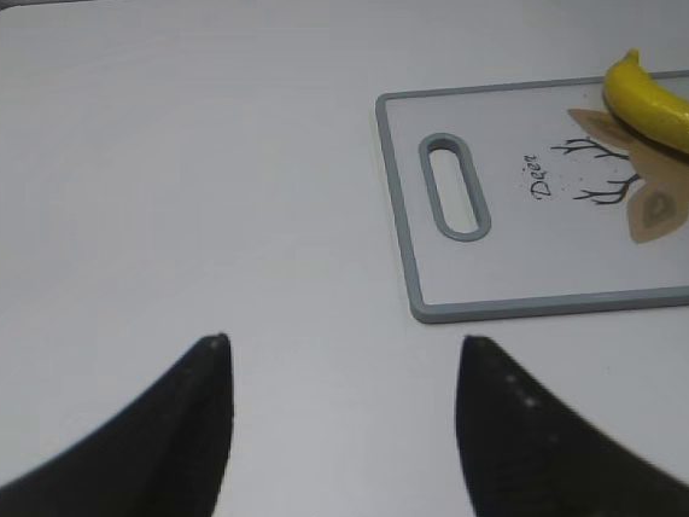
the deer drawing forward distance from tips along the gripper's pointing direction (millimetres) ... 325
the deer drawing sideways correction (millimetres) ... right: 253
